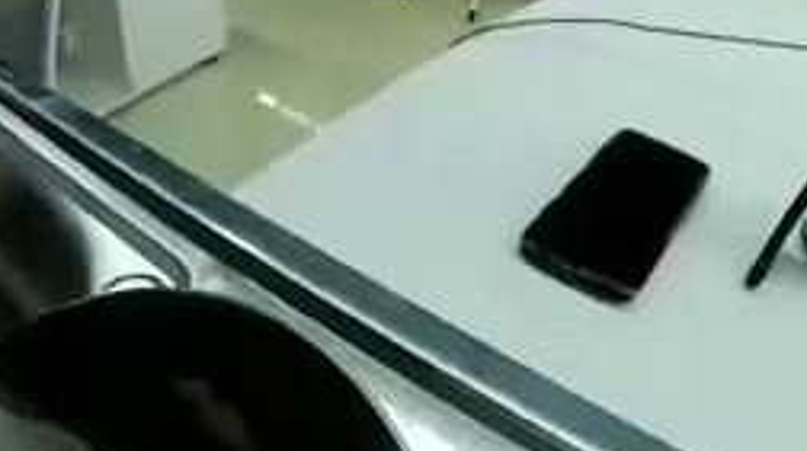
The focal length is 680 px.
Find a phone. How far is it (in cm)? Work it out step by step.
Pixel: (600, 235)
Opposite edges: (567, 184), (668, 245)
Size in pixels = √((668 - 567)² + (245 - 184)²) = 118 px
Real size ≈ 7.5 cm
Depth = focal length × real size / size in pixels = 680 × 7.5 / 118 = 43.2 cm
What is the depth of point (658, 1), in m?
0.728
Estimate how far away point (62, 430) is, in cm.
16.0
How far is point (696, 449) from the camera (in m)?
0.309
